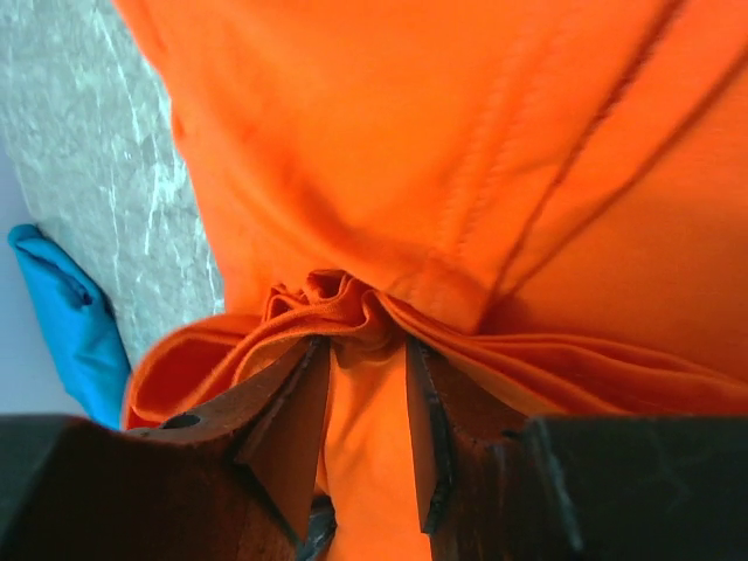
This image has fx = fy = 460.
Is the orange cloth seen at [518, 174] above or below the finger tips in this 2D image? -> above
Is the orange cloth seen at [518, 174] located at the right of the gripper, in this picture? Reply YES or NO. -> YES
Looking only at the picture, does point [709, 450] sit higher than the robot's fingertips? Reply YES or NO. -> NO
